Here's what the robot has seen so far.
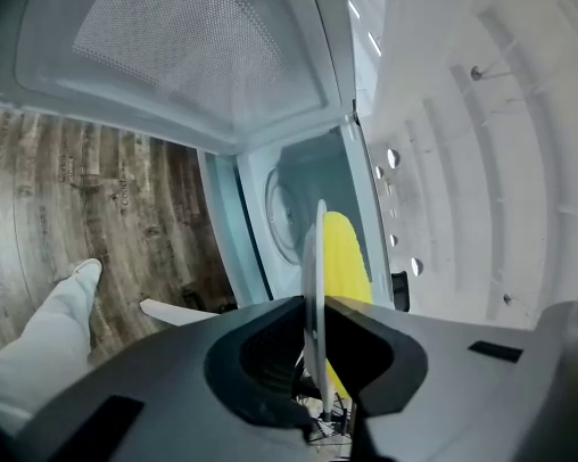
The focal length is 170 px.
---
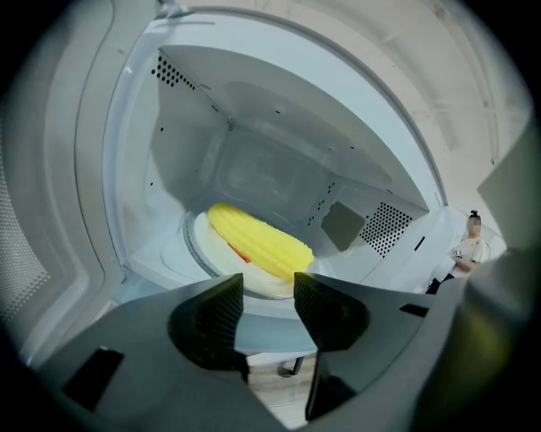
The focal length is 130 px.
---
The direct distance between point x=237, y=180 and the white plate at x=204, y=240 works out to 17.3cm.
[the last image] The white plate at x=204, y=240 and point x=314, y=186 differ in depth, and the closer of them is the white plate at x=204, y=240.
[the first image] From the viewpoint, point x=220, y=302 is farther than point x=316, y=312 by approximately 100.8cm.
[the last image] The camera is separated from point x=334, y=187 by 25.9cm.
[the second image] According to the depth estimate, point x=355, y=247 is 17.7cm from the camera.
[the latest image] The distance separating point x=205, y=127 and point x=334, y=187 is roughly 26.9cm.
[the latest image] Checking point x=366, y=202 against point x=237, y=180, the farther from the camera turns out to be point x=237, y=180.
